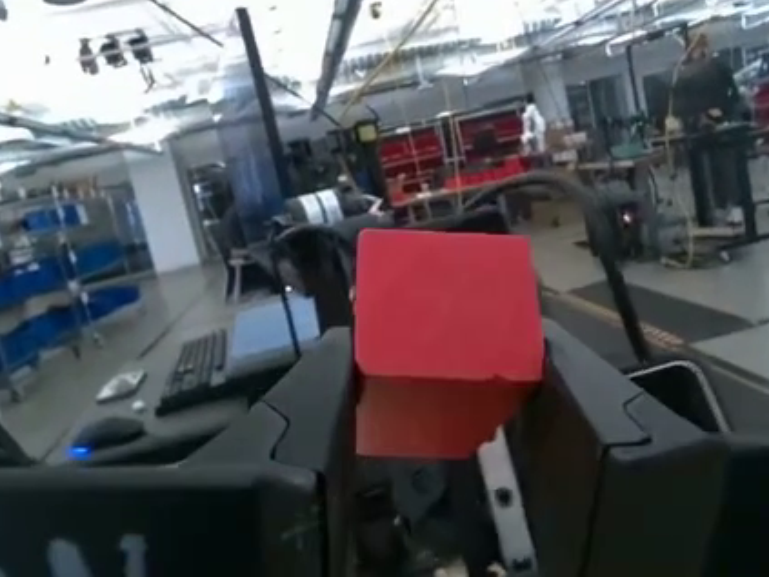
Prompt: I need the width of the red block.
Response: About 28 millimetres across.

